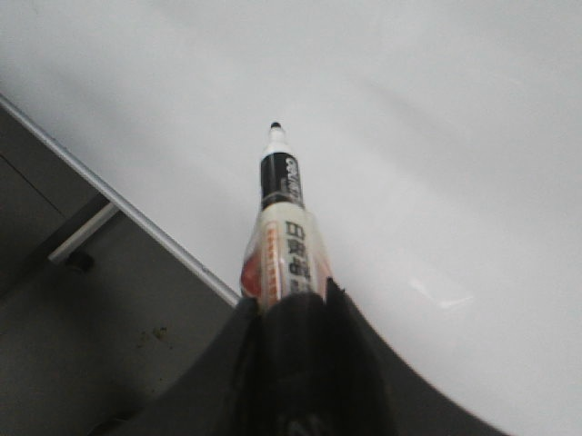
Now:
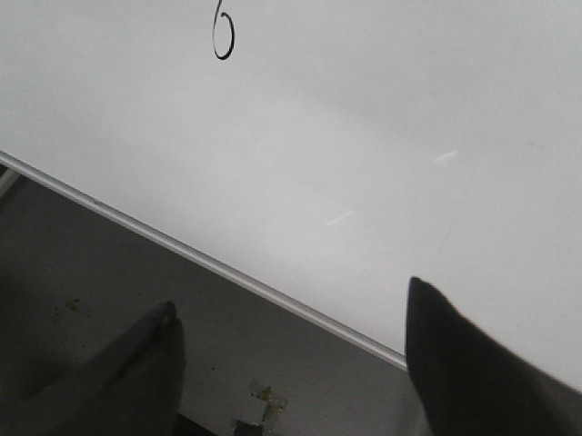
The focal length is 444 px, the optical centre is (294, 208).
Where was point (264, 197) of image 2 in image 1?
[413, 317]
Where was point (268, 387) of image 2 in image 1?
out of view
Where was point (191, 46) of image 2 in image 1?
[358, 123]
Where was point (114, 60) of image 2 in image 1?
[261, 124]
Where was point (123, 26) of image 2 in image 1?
[280, 89]
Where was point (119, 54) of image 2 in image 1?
[269, 119]
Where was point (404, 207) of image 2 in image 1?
out of view
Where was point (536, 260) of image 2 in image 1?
out of view
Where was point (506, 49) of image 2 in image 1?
out of view
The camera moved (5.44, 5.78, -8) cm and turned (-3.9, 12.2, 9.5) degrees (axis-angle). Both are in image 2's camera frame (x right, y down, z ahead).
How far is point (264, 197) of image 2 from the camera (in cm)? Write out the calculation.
Match in image 1: (413, 317)
Lens distortion: small
Corrected for the turn = (413, 317) rotated by (3.9, -12.2, -9.5) degrees = (328, 270)
Parallax in y = 270 - 197 = 73 px
Pixels from centre = 270 - 208 = 62 px
Depth = (focal length * move down - pixels from centre * move ahead) / parallax = (444 * 5.78 - 62 * (-8)) / 73 = (2566.32 - (-496)) / 73 = 3062.32 / 73 = 41.9 cm
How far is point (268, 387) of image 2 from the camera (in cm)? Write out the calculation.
Match in image 1: out of view, so can't triangulate
Estimated depth ≈ 98.6 cm
